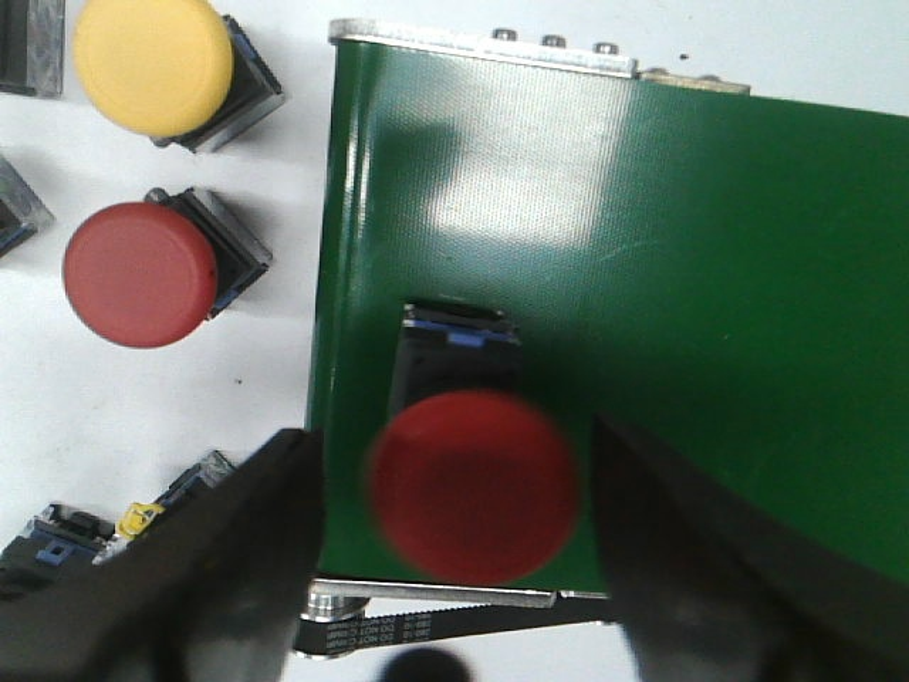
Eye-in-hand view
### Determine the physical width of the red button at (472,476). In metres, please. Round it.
0.04 metres

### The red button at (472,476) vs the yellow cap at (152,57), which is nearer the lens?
the red button

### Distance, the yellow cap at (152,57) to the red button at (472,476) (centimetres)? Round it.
13 centimetres

